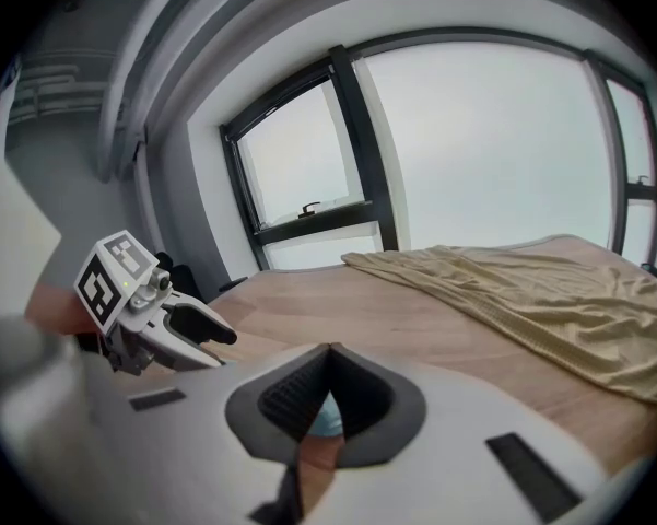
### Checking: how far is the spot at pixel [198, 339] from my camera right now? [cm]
19.4 cm

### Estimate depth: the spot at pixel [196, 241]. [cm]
99.1 cm

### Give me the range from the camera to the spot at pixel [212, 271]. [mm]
1028 mm

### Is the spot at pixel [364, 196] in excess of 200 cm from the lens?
no

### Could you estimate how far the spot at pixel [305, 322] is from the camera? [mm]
336 mm

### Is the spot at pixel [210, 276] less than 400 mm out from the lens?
no

